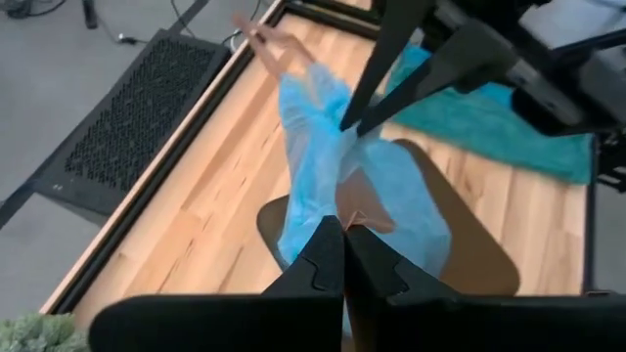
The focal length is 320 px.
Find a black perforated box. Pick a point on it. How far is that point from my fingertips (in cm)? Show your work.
Where the fingertips would meet: at (344, 234), depth ≈ 11.0 cm
Black perforated box: at (108, 152), depth ≈ 79.4 cm
Ahead = object depth - fingertip depth = 79.4 - 11.0 = 68.4 cm
Right of the fingertips ≈ -53.5 cm
Down from the fingertips ≈ -8.7 cm
Distance = √(ahead² + right² + down²) = √(68.4² + (-53.5)² + (-8.7)²) = 87.3 cm
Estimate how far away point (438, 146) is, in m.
0.629
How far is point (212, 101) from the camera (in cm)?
63.4
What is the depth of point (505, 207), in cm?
57.9
